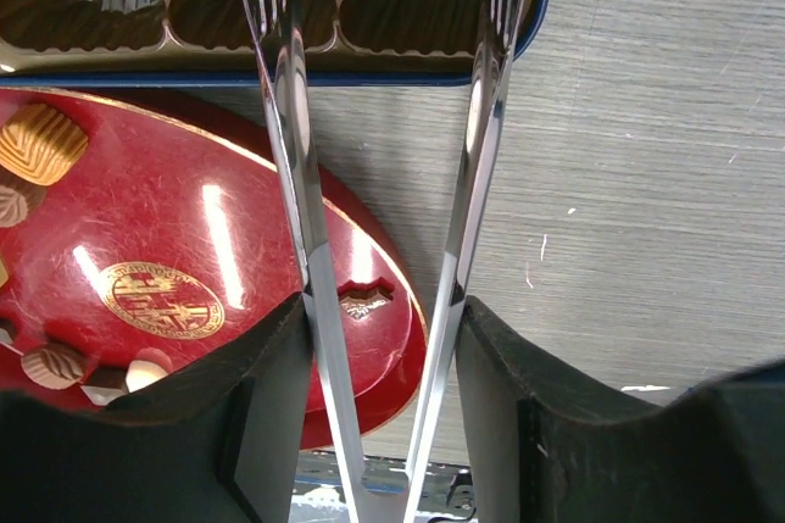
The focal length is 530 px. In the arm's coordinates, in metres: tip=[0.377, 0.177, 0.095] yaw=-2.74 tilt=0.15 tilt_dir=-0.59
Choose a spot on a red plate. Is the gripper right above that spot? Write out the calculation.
Red plate: at (163, 211)
Where the gripper would land: (400, 140)
Gap right in the image ≈ -0.109 m
Gap up in the image ≈ -0.043 m
Image right, in the arm's axes = (cos(yaw), sin(yaw)) = (cos(-2.74), sin(-2.74)) = (-0.920, -0.391)
Image up, in the arm's axes = (-sin(yaw), cos(yaw)) = (0.391, -0.920)
Move = gap right · image right + gap up · image up = -0.109 · (-0.920, -0.391) + (-0.043) · (0.391, -0.920) = (0.083, 0.082) m
Target = tip + move = (0.377, 0.177) + (0.083, 0.082) = (0.460, 0.259) m
Length of the move = √(0.083² + 0.082²) = 0.117 m
Lined up (within 0.02 m)? 0.117 ≥ 0.02, so no
